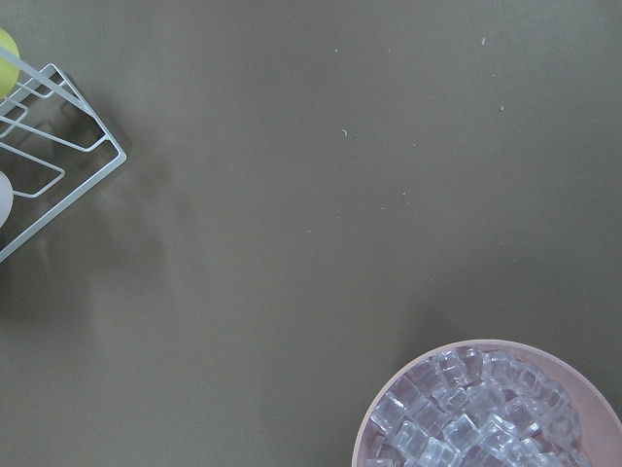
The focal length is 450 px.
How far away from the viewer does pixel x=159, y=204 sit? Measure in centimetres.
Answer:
45.7 cm.
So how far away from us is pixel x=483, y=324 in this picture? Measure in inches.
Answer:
16.6 in.
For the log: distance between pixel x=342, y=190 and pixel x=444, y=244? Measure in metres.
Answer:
0.111 m.
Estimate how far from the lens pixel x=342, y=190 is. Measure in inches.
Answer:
17.5 in.
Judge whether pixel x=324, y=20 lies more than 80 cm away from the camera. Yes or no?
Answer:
No.
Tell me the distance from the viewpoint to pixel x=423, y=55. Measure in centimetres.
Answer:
45.3 cm.
